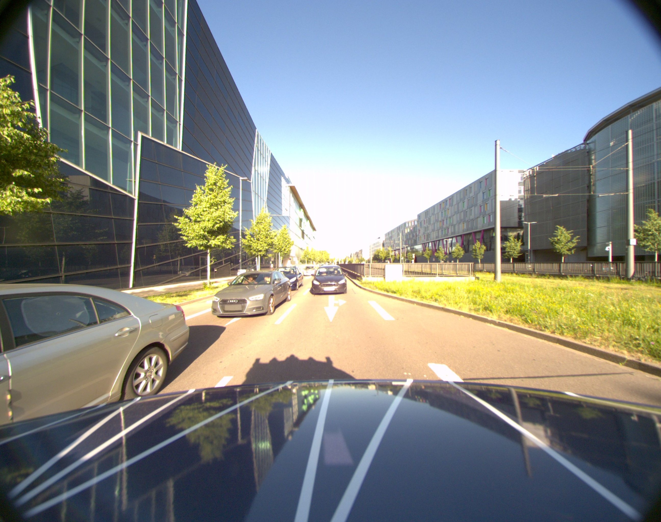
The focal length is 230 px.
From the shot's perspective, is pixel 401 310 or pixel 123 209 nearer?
pixel 401 310

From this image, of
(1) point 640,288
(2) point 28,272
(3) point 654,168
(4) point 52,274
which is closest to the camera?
(2) point 28,272

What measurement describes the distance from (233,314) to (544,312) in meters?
8.65

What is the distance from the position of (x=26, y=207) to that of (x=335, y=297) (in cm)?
974

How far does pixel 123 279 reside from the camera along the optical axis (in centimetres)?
1306

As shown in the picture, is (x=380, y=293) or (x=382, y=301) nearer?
(x=382, y=301)

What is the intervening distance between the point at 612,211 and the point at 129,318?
5944cm

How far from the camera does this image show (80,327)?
2261 millimetres

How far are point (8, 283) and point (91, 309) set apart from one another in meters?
11.2

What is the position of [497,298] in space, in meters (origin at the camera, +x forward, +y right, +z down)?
(9.05, 6.46, 1.34)

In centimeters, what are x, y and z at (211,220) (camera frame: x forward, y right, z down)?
(1282, -668, -236)

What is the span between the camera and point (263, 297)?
7.06 m

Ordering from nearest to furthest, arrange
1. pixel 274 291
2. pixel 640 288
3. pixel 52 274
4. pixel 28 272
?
pixel 274 291 < pixel 28 272 < pixel 52 274 < pixel 640 288

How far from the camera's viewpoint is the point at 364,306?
353 inches

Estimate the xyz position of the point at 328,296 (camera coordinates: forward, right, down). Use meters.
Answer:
(11.93, -0.18, 1.68)

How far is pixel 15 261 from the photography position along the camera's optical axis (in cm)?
869

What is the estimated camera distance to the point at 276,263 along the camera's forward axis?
1882 inches

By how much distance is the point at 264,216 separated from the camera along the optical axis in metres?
24.0

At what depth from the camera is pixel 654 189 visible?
32.2 m

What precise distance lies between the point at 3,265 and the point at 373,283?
15.9 m

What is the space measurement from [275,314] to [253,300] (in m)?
1.58

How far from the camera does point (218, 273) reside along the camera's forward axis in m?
27.3

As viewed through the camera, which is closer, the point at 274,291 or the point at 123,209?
the point at 274,291
